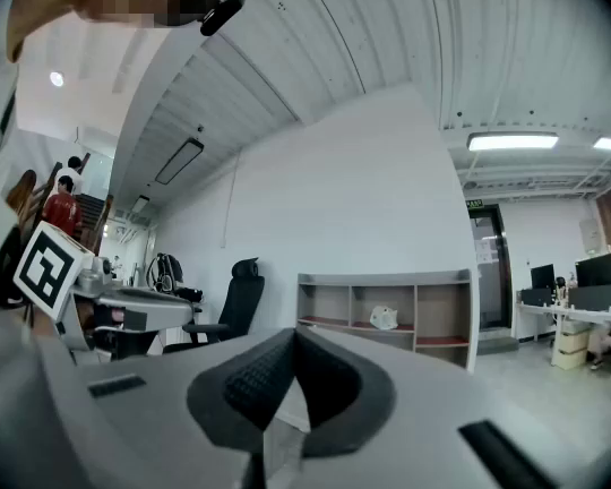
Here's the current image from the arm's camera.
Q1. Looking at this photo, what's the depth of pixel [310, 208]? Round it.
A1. Approx. 48 inches.

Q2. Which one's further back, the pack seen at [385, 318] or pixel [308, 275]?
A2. Pixel [308, 275].

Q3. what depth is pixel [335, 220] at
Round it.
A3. Approx. 43 inches.

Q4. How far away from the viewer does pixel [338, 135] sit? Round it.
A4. Approx. 49 inches.

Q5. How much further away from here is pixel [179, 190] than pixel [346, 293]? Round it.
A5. Approx. 73 inches.

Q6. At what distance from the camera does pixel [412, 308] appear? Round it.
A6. Approx. 30 inches.

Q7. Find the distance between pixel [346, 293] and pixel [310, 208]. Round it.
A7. Approx. 25 inches.

